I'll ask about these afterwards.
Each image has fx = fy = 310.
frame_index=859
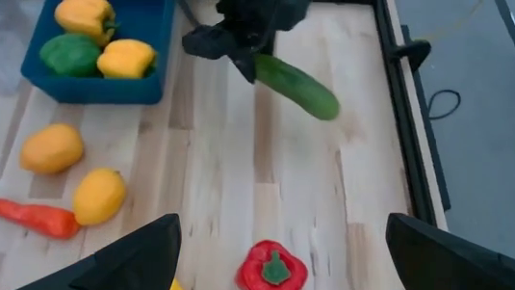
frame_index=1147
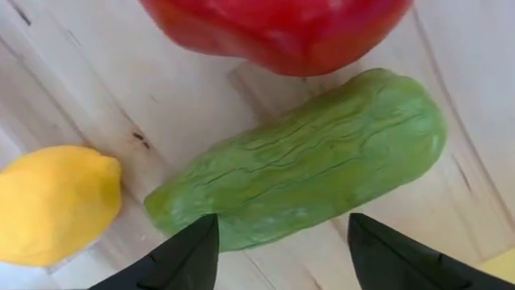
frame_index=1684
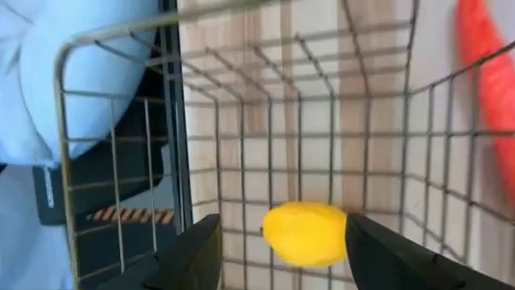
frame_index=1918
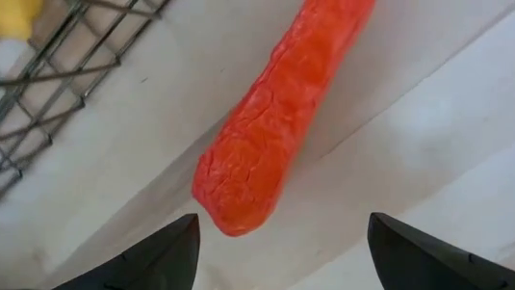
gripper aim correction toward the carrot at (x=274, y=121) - 0.4 cm to the left, 3.4 cm up
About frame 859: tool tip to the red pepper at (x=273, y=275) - 23.4 cm
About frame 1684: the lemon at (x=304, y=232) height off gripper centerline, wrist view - 5.5 cm down
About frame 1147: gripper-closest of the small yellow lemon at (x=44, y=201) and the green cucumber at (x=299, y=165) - the green cucumber
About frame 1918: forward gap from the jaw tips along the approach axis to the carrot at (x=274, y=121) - 1.7 cm
